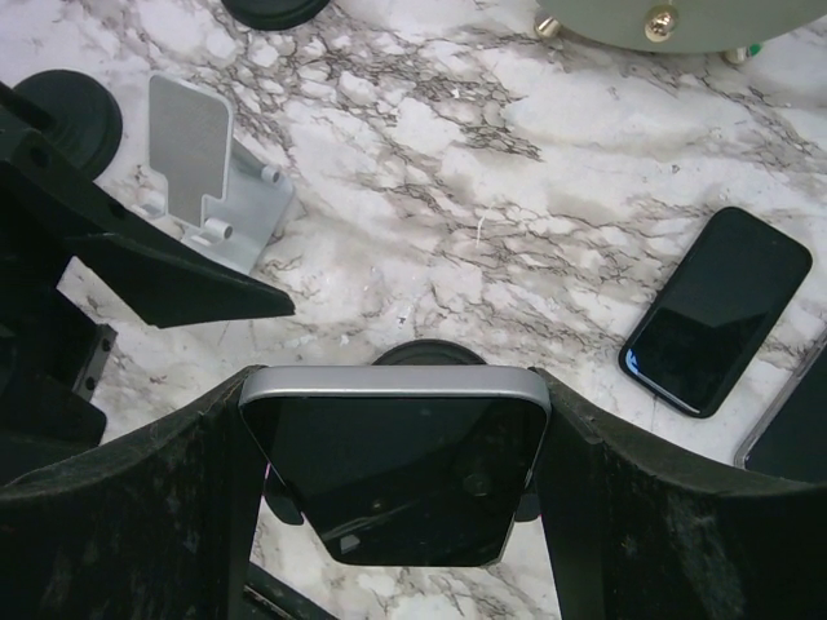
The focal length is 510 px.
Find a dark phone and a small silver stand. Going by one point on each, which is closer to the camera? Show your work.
Dark phone: at (785, 446), depth ~ 34.4 cm
Small silver stand: at (239, 212), depth ~ 40.6 cm
Compare the depths: 34.4 < 40.6
Closer to the camera: dark phone
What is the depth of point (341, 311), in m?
0.396
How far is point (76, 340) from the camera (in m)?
0.225
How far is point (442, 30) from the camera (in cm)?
43.1
